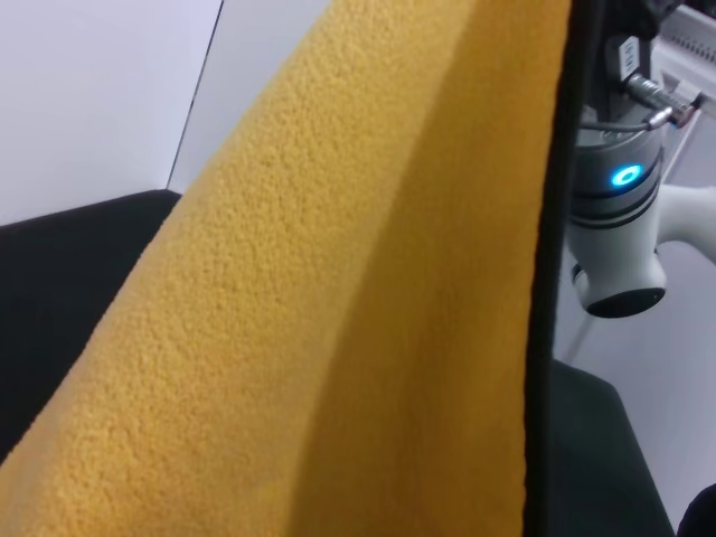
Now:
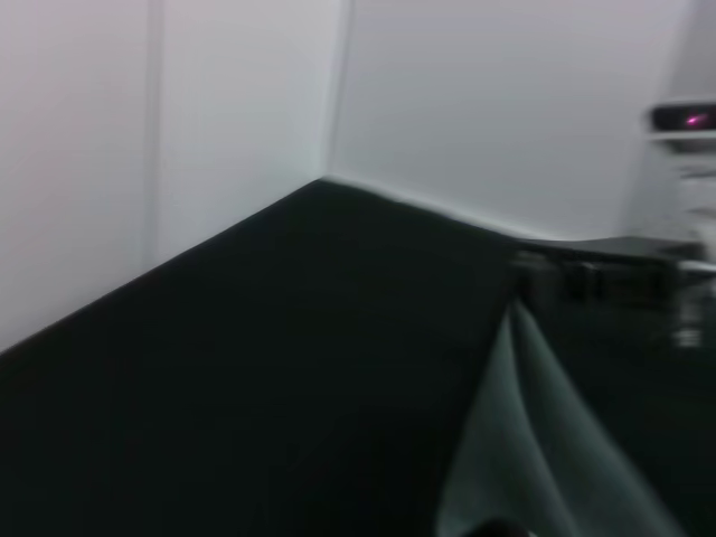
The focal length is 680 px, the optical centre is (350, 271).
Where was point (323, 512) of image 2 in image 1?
out of view
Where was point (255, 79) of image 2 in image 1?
[78, 48]
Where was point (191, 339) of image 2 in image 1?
out of view
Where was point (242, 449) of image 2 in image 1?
out of view
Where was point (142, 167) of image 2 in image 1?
out of view
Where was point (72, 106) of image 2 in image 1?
out of view
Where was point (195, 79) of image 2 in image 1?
out of view
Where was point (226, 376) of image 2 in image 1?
out of view
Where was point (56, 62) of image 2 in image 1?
out of view
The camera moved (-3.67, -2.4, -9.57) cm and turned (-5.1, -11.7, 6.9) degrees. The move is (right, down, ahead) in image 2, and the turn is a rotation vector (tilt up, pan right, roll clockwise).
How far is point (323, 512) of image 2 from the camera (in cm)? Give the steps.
Match in image 1: out of view, so can't triangulate
Depth ≈ 39.7 cm
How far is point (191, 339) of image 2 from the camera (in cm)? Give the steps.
Match in image 1: out of view, so can't triangulate
Depth ≈ 53.3 cm
